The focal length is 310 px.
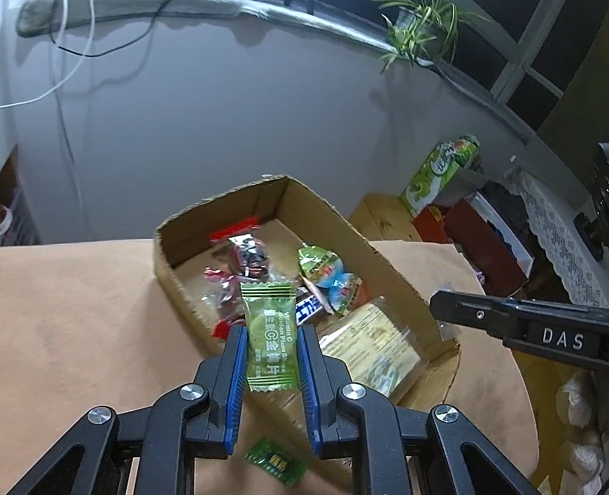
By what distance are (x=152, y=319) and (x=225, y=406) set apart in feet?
0.630

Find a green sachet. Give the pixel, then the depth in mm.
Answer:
[269, 337], 113 mm

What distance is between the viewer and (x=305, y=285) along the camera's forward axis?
0.967ft

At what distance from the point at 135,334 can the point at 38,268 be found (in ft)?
0.395

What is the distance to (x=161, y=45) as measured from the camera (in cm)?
42.2

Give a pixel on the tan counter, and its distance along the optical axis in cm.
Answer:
(30, 347), 16.3 cm

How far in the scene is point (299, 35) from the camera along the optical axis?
490 mm

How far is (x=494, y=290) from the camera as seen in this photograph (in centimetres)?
77.6

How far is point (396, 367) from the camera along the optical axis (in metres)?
0.245

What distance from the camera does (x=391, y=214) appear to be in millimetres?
923

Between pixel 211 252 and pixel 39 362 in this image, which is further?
pixel 211 252

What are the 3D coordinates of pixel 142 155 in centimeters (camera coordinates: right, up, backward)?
(-35.8, 21.0, -59.3)

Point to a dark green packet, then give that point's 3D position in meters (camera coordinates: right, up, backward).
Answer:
[276, 460], at (-0.017, -0.164, -0.193)

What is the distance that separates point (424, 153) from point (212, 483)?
0.941m

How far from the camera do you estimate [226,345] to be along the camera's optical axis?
9.9cm

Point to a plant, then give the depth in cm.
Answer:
[420,32], 47.5 cm

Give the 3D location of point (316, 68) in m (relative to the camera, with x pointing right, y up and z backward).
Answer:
(0.033, 0.372, -0.559)

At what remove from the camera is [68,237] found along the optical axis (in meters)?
0.688

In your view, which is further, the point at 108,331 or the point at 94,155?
the point at 94,155

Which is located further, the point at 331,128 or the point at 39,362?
the point at 331,128

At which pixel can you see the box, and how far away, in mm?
[382,279], 297 mm

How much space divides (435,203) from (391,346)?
0.753 metres
